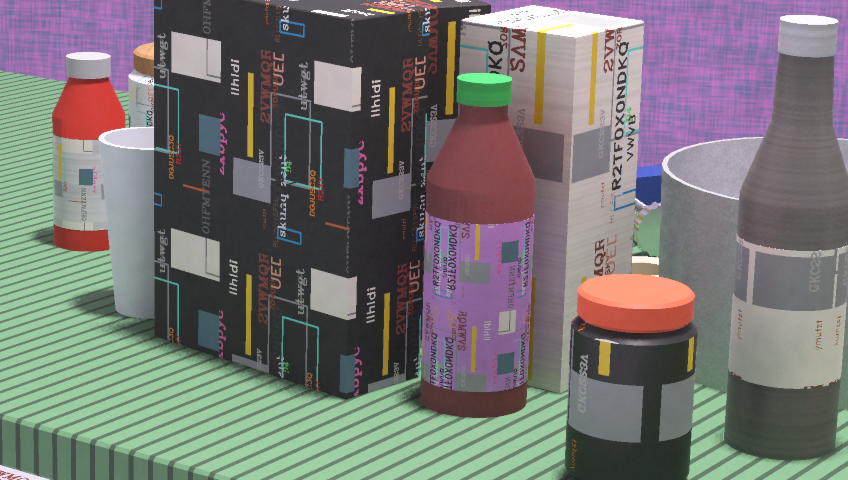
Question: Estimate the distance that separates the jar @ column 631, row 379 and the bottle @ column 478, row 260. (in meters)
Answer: roughly 0.14 m

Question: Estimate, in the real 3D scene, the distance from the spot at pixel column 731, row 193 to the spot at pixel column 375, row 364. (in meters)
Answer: roughly 0.29 m

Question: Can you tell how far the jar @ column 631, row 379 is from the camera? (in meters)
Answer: roughly 1.18 m

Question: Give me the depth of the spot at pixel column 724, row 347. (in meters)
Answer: roughly 1.36 m

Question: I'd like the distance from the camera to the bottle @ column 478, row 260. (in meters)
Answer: roughly 1.29 m

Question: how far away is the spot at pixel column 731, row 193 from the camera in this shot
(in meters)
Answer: roughly 1.50 m

